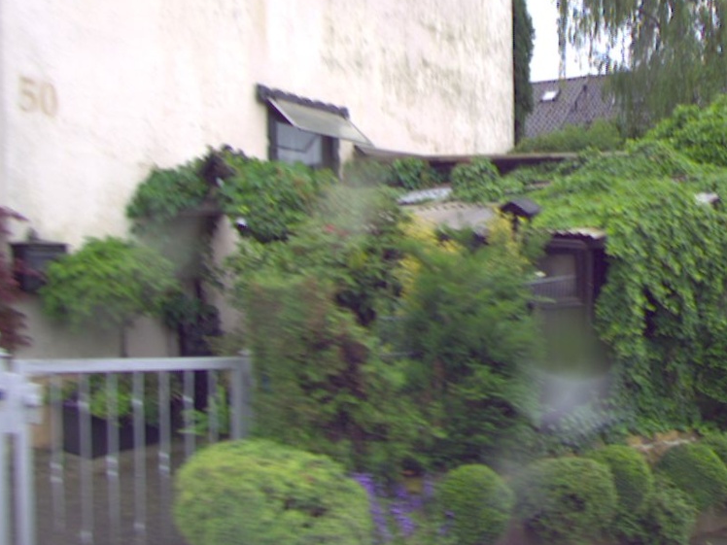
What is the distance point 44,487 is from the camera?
6.67 metres

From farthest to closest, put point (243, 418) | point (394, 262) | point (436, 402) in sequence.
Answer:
point (394, 262), point (436, 402), point (243, 418)

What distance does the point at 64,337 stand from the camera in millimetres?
7709

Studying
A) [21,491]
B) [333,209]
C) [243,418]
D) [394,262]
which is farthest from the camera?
[333,209]

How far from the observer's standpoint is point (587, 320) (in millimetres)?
6414

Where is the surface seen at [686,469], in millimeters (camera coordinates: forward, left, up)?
(5934, -2052, -1201)

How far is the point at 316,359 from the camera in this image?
459 centimetres

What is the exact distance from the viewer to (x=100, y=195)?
8096mm

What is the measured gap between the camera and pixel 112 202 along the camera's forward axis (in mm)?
8187

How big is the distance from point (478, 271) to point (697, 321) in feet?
8.75

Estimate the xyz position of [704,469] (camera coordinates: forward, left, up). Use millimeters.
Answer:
(5894, -2149, -1197)

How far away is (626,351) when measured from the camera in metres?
6.58

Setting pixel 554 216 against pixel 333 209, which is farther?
pixel 333 209

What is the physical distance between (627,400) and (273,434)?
3.15 meters

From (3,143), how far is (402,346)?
11.8ft

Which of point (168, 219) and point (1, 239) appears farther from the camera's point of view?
point (168, 219)

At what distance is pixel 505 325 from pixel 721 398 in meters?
2.11

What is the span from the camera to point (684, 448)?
238 inches

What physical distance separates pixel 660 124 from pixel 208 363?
8309mm

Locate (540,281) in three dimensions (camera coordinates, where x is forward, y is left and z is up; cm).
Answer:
(613, -115, -5)

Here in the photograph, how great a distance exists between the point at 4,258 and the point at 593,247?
4266mm

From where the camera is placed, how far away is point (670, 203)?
673cm

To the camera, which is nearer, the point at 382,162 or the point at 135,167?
the point at 135,167
